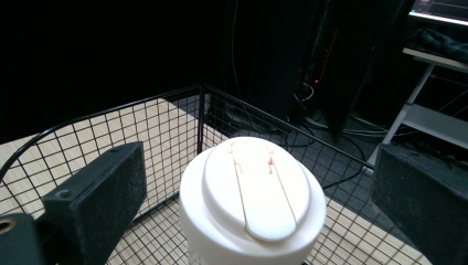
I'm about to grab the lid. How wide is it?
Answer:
Close to 5.9 cm.
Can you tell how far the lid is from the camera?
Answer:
About 13.0 cm from the camera.
